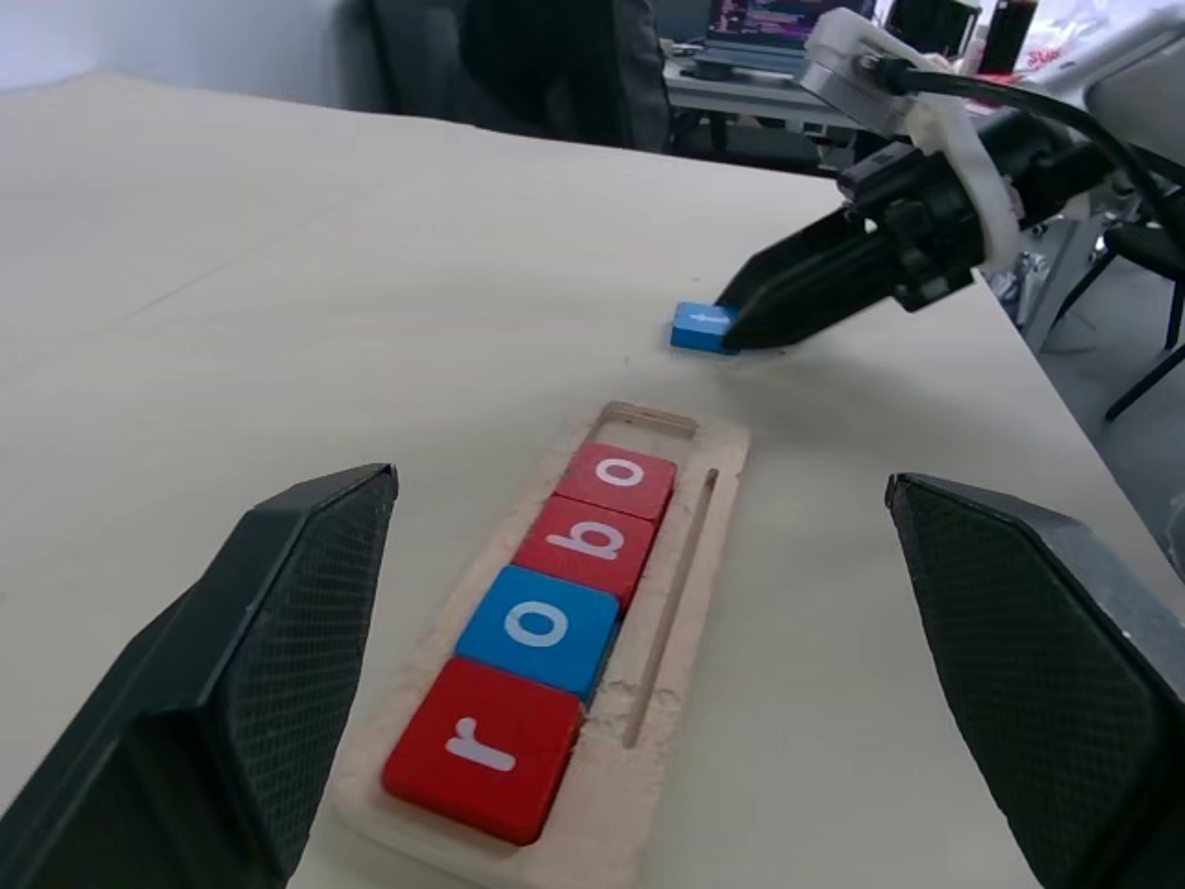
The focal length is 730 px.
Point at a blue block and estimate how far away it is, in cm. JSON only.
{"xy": [704, 328], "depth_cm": 30.6}
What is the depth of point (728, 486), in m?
0.23
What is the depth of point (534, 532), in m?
0.19
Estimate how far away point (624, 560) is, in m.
0.19
